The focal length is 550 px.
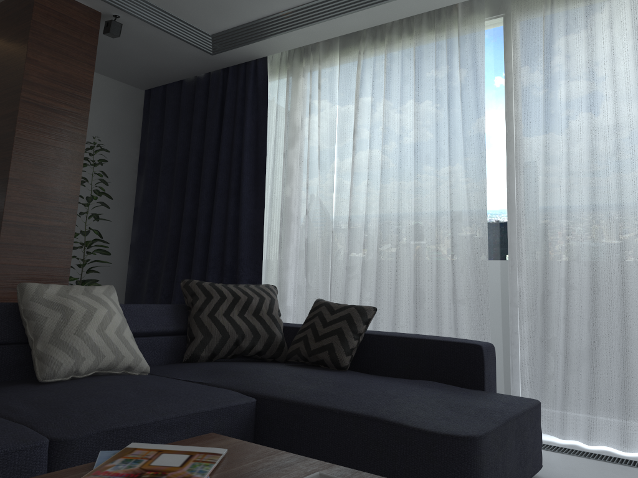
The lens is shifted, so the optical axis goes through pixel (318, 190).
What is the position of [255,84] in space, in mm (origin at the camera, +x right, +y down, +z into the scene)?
(-523, -869, 4552)

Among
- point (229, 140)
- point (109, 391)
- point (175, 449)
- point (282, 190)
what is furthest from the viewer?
point (229, 140)

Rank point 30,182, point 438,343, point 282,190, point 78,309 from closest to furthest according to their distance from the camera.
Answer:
point 78,309 → point 438,343 → point 30,182 → point 282,190

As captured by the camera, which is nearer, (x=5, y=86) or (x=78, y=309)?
(x=78, y=309)

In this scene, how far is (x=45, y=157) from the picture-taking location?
11.3 feet

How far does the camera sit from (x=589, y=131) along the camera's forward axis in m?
2.95

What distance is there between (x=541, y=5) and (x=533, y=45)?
0.25 m

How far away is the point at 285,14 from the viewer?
3747 millimetres

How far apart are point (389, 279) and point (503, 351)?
2.67 ft

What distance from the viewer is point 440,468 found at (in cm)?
171

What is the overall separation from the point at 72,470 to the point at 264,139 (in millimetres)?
3404

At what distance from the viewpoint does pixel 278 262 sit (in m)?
4.19

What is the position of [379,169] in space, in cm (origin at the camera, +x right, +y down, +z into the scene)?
(42, -14, 382)

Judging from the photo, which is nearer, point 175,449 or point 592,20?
point 175,449

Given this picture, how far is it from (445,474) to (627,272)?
5.36 feet

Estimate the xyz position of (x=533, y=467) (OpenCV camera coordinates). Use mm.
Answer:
(827, 1075, 2127)

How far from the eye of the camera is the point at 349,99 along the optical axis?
4014 millimetres

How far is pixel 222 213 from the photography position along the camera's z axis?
4470 mm

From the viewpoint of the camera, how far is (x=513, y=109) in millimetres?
3369

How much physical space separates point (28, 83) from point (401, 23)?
2482mm

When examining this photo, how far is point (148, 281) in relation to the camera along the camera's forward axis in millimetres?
4820

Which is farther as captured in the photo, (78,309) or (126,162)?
(126,162)

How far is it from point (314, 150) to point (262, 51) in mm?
928
